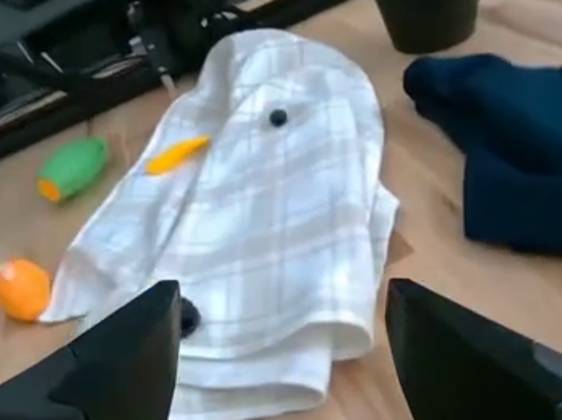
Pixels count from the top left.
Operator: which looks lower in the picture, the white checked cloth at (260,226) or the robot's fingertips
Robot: the robot's fingertips
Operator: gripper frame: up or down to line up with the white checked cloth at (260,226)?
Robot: down
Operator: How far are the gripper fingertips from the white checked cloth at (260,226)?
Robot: 254 millimetres
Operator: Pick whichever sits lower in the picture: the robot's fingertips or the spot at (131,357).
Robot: the spot at (131,357)
